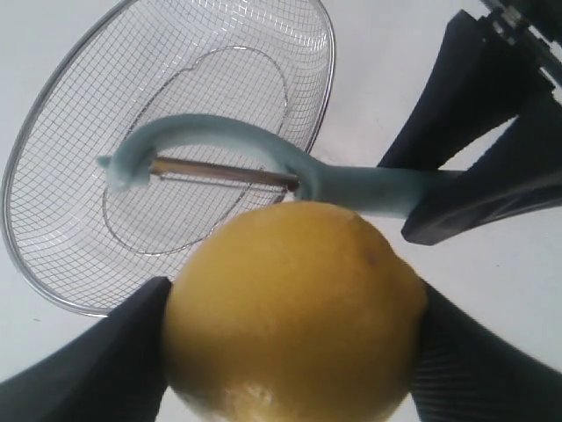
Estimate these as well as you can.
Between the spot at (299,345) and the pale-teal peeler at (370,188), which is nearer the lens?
spot at (299,345)
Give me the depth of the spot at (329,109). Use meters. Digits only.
0.388
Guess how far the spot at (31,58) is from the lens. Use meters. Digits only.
0.445
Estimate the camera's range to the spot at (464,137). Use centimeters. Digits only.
17.7
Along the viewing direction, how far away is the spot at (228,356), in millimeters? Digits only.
78
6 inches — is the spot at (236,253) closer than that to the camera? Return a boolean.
True
